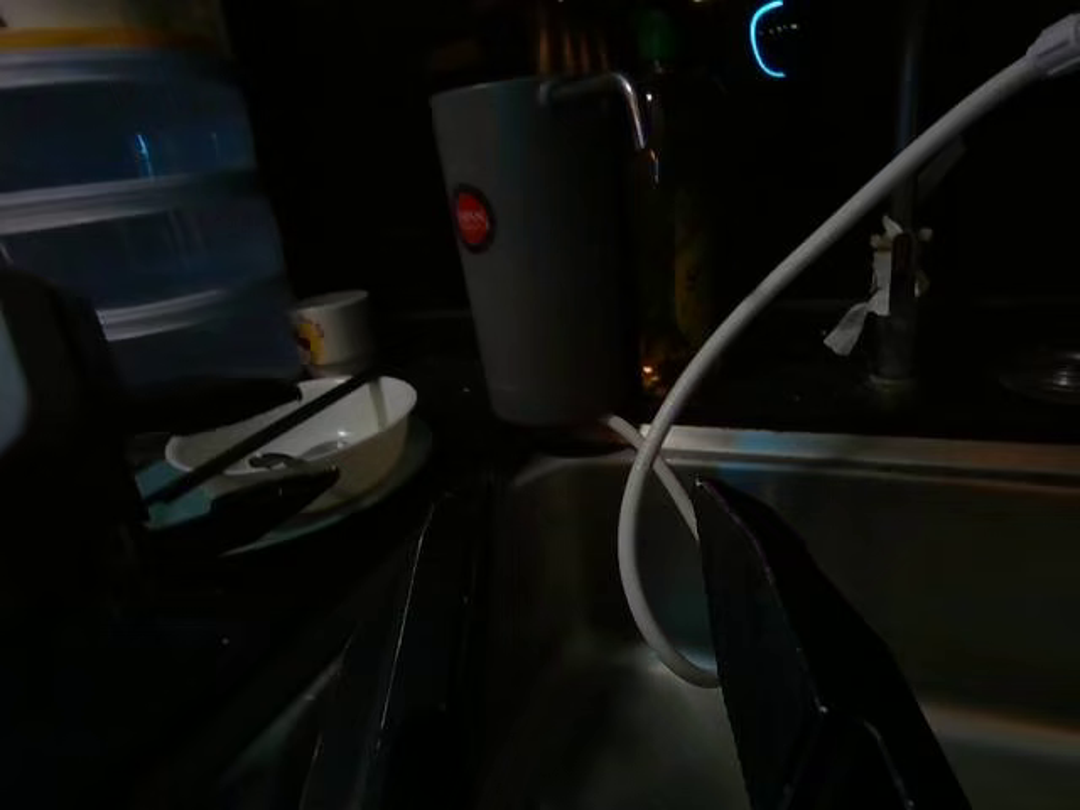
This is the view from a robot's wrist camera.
Would the grey canister at (530,253) go between two walls 50 millimetres apart? Yes or no?
no
How long is the grey canister at (530,253) physically, in mm? Reply in plain English.
I'd put the grey canister at (530,253) at 240 millimetres.
Depth of the grey canister at (530,253) from the viewer, in mm? Reply in plain English.
Looks like 465 millimetres.
